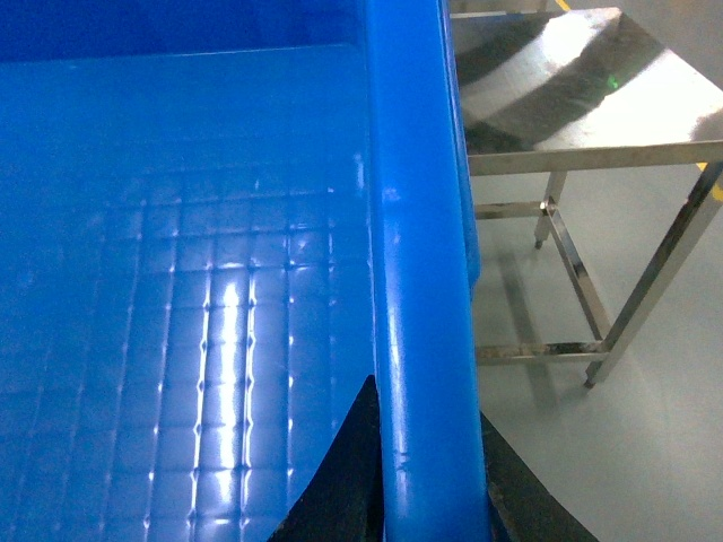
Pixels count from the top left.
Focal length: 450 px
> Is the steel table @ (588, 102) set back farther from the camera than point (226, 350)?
Yes
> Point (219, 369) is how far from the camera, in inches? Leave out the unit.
9.0
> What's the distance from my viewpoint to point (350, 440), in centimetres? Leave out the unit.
7.2
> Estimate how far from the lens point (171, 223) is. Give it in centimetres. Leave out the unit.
25.5
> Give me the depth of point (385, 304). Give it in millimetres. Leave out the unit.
76
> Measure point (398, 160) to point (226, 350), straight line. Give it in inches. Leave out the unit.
7.0
